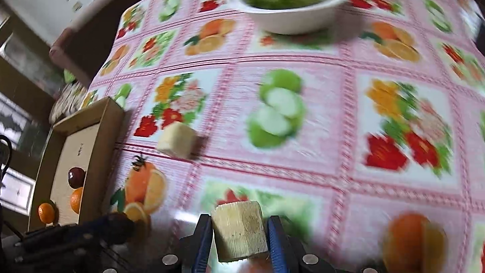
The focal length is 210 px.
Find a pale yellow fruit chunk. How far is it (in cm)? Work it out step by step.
Pixel: (238, 234)
Endpoints: (215, 235), (265, 227)
Size in pixels = √((265 - 215)² + (235 - 227)²) = 51 px
Physical size ≈ 2.8 cm
Depth = focal length · physical size / size in pixels = 210 · 2.8 / 51 = 11.5 cm
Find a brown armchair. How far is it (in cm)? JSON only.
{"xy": [98, 20], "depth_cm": 84.7}
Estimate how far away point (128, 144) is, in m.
0.229
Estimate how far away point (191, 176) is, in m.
0.180
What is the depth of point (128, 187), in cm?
20.2
